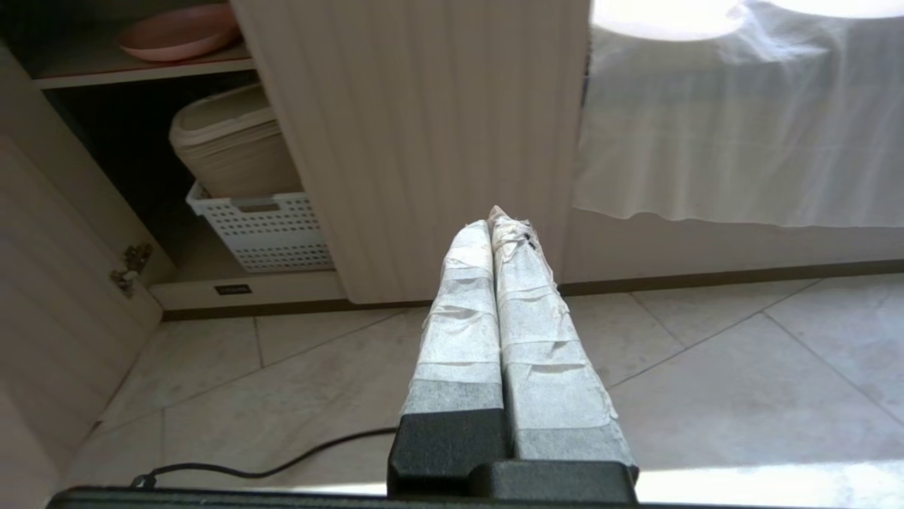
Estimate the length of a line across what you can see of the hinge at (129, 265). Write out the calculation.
True span: about 9.1 cm
Edge pixels: (119, 288), (140, 243)
Span in the image = sqrt((140 - 119)^2 + (288 - 243)^2) = 50 px
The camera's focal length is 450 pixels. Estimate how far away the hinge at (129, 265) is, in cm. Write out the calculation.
Distance from the camera = focal length * true span / span in the image = 450 * 9.1 / 50 = 81.9 cm
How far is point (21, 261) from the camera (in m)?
0.642
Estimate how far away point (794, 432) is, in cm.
68.6
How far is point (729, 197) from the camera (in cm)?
71.2
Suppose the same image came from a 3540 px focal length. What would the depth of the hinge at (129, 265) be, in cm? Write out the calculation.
Distance from the camera = focal length * true span / span in the image = 3540 * 9.1 / 50 = 644.3 cm
